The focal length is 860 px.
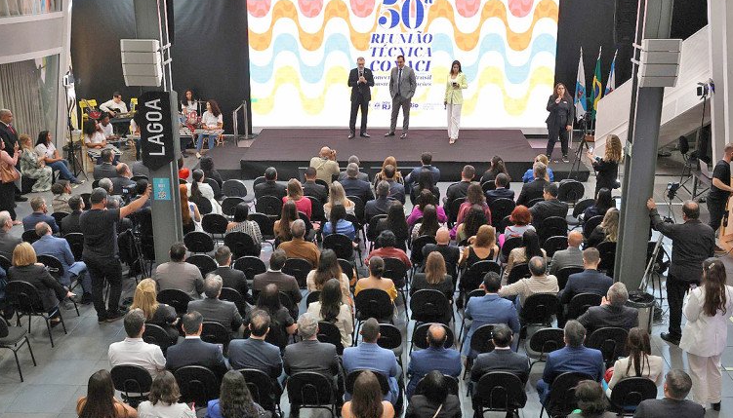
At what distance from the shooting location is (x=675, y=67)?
29.3 ft

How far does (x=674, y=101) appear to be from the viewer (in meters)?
16.8

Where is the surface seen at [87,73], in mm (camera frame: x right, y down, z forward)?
(-6763, -3287, 20630)

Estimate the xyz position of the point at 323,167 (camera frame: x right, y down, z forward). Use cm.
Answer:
(-68, -67, 1358)

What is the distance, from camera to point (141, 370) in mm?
7330

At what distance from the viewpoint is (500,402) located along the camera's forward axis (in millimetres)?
7330

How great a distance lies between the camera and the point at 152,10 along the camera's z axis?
961 centimetres

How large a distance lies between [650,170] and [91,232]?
20.9 feet

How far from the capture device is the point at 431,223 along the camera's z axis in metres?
10.5

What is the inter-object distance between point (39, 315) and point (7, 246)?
126 cm

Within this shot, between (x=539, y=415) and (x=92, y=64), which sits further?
(x=92, y=64)

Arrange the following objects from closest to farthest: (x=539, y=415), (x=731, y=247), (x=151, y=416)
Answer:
(x=151, y=416)
(x=539, y=415)
(x=731, y=247)

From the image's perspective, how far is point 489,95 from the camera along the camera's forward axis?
19.9 metres

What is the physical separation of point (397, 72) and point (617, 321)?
10.8 meters

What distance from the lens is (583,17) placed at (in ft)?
64.3

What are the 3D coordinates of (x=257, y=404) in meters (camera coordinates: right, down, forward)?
(-0.88, 1.58, 6.90)

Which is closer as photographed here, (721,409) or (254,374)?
(254,374)

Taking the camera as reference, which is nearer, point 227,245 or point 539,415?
point 539,415

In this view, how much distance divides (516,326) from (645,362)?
1499mm

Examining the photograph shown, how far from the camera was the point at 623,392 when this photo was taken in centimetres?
711

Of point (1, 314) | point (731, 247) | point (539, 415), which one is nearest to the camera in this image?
point (539, 415)

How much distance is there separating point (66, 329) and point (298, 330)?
12.1ft

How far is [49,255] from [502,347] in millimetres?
5558
